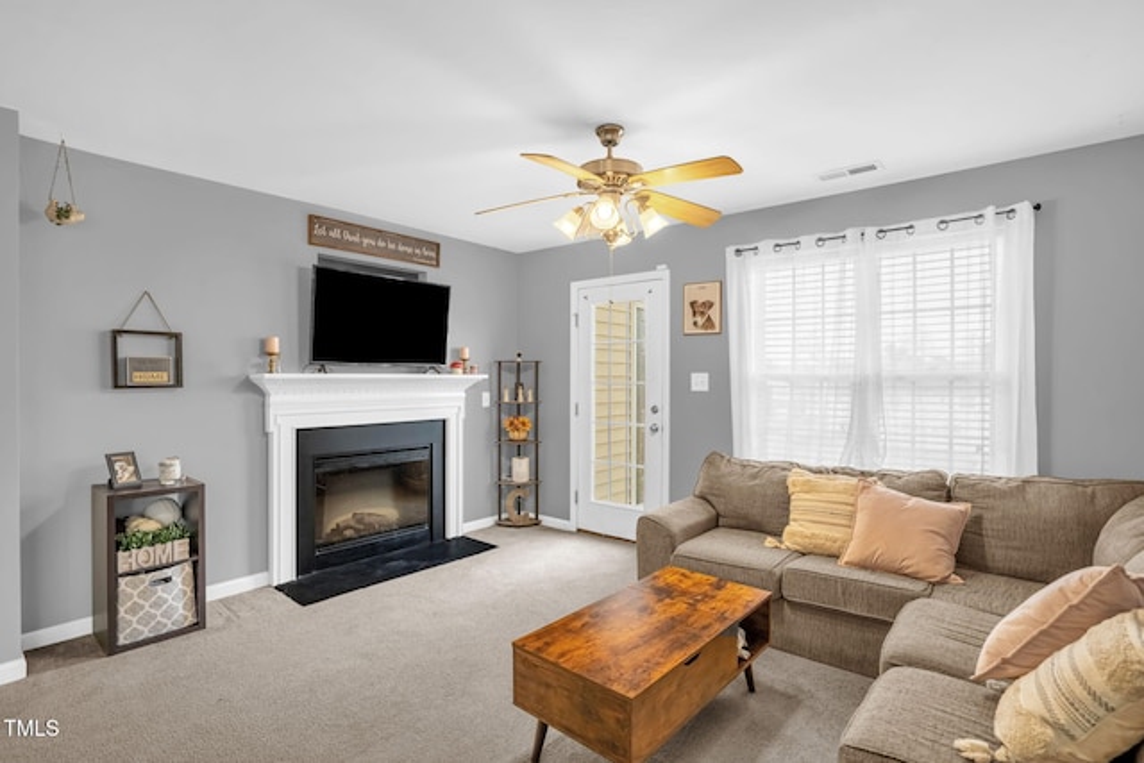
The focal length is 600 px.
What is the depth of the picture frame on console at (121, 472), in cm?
306.3
